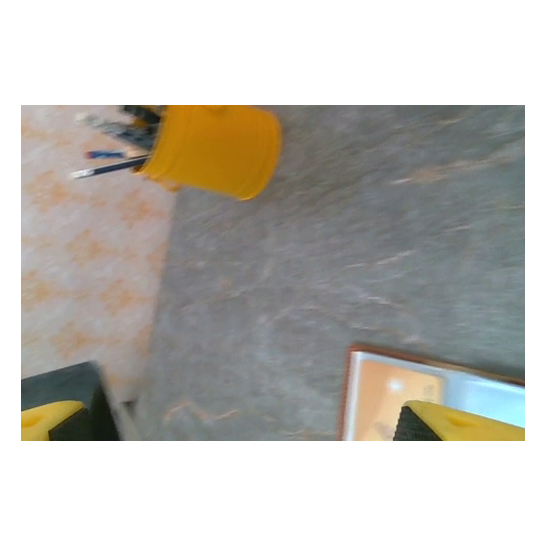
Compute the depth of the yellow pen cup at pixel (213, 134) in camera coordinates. 33.8 centimeters
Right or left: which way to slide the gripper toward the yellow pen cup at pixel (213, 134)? left
